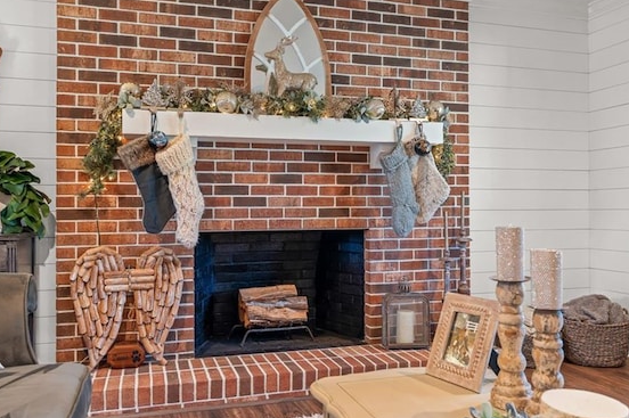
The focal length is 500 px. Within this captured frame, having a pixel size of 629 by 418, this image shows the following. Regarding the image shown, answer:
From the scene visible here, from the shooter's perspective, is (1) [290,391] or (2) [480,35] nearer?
(1) [290,391]

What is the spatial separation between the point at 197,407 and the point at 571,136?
10.6 feet

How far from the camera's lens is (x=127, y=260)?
9.06ft

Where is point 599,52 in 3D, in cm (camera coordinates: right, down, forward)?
(212, -116, 375)

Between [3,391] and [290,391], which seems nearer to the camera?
[3,391]

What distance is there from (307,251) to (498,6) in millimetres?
2212

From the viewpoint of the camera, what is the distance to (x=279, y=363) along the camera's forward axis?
9.01ft

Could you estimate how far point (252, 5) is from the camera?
2.99 metres

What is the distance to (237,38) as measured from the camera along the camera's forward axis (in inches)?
117

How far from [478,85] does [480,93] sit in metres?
0.06

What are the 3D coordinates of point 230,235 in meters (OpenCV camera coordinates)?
(-0.54, 0.17, 3.18)

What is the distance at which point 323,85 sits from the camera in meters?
3.05

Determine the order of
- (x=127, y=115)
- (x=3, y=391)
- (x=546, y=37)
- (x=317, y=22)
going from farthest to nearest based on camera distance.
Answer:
(x=546, y=37) > (x=317, y=22) > (x=127, y=115) > (x=3, y=391)

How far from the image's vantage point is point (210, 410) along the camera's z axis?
2.49 metres

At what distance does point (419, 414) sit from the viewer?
1.30 m

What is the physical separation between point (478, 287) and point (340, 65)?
180 centimetres

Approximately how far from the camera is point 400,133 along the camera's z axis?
2951 mm

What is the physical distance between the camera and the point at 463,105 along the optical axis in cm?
341

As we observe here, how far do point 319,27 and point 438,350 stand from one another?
2.20m

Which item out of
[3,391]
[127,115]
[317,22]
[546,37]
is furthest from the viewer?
[546,37]

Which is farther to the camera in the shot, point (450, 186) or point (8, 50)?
point (450, 186)

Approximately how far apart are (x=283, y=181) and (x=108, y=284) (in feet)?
3.77

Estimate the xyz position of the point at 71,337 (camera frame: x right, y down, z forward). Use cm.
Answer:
(-133, 70, 269)
